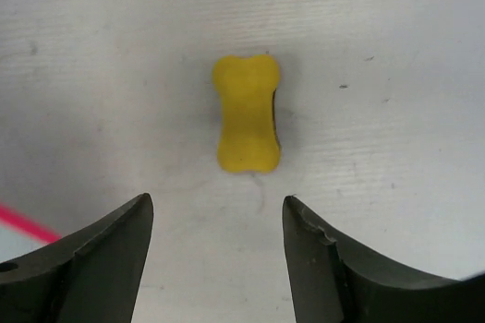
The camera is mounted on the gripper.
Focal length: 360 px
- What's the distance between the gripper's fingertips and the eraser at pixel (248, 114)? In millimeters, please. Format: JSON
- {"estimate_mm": 85}
